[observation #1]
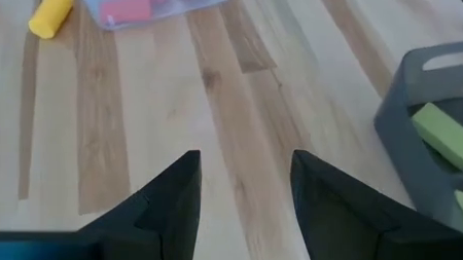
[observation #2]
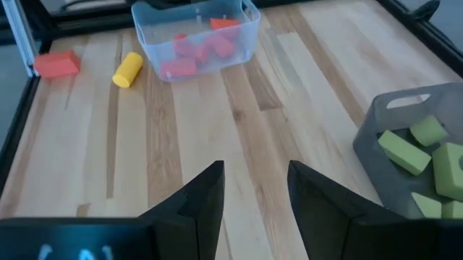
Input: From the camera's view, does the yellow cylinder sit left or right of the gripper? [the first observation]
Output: left
